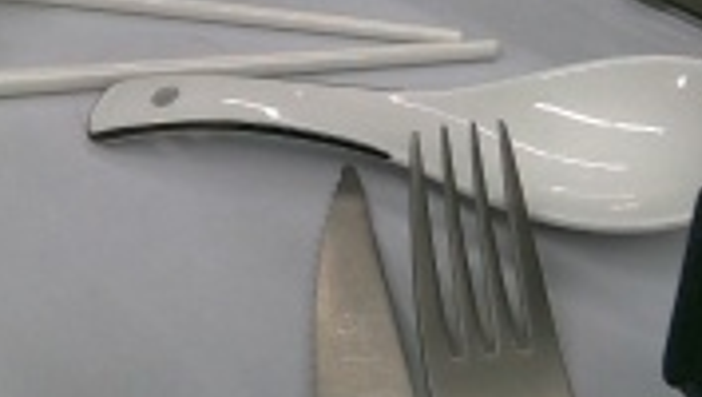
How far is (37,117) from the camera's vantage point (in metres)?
0.192

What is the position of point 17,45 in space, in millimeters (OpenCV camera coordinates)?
(-84, -39, 206)

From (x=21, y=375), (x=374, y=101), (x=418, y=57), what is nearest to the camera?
(x=21, y=375)

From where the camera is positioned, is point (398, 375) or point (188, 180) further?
point (188, 180)

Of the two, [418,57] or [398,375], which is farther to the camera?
[418,57]

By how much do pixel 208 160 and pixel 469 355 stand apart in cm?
6.7

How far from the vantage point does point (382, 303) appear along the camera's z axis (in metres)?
0.164

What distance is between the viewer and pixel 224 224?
0.576 feet

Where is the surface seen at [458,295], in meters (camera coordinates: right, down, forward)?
(0.018, 0.017, 0.164)

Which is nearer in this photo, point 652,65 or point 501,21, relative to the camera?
point 652,65

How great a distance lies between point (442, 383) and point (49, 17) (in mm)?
133

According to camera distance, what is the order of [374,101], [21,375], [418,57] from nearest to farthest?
[21,375] < [374,101] < [418,57]

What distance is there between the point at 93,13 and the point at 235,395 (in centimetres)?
11.1

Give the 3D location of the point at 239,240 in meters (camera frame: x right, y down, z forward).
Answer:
(-0.023, 0.008, 0.173)

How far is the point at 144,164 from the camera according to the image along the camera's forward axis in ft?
0.603

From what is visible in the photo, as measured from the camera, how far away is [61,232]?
0.568 ft

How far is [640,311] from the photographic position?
0.166 m

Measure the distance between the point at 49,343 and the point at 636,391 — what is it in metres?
0.103

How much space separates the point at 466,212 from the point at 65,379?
3.26 inches

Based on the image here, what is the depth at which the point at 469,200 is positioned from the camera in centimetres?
17.6

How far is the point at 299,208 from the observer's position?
0.178 meters

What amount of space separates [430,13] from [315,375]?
0.097m

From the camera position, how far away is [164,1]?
212 mm
